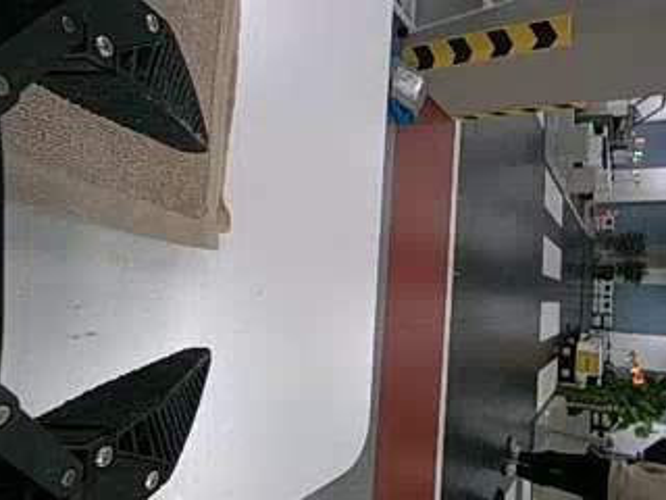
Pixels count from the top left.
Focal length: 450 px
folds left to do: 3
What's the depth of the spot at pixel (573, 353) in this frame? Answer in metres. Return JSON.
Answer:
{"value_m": 7.52}
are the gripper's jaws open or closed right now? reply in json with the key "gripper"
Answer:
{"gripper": "open"}
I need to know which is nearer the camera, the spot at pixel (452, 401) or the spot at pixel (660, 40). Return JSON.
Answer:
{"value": "spot at pixel (660, 40)"}
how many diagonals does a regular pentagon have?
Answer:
a regular pentagon has five diagonals.
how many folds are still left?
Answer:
there are 3 folds left.
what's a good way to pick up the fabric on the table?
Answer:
pinch it by an edge and lift gently
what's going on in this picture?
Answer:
a black two-fingered gripper is over a white table with a brown cloth on it, and there's an indoor space with a walkway and a person in the background.
